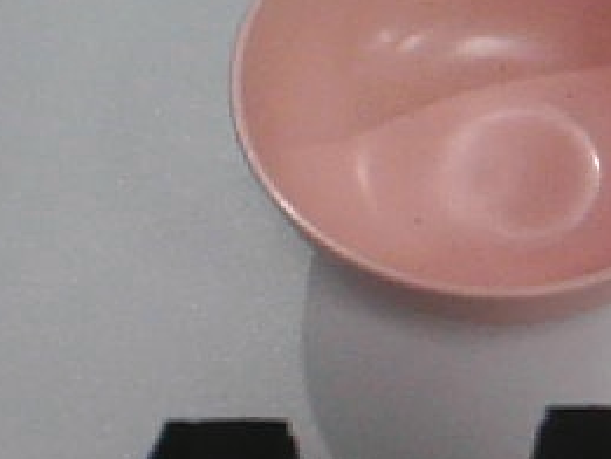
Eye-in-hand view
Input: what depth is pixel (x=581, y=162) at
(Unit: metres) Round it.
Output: 0.32 metres
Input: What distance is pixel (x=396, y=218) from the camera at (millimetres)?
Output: 315 millimetres
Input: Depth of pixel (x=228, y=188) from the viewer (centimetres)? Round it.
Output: 34 centimetres
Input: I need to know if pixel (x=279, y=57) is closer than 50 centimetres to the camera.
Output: Yes
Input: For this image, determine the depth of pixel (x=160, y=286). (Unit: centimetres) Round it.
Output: 33 centimetres
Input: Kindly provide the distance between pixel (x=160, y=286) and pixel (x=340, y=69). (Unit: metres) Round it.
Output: 0.08 metres
